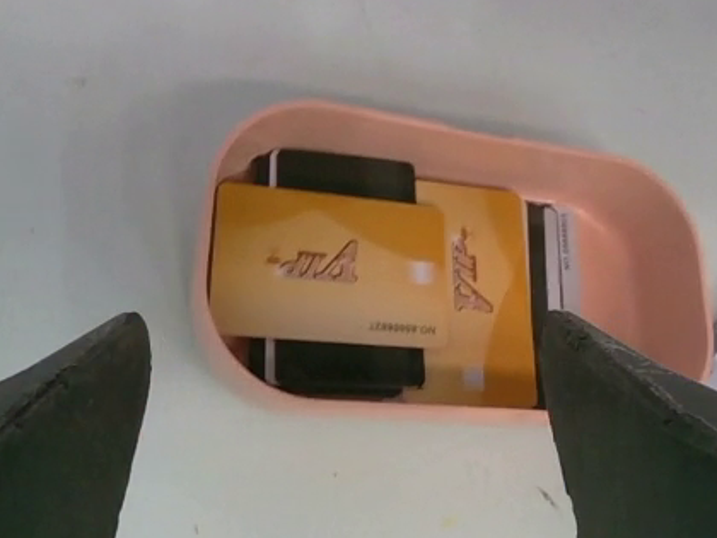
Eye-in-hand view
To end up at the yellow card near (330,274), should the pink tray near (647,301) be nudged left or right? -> left
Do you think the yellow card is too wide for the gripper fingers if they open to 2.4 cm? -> Yes.
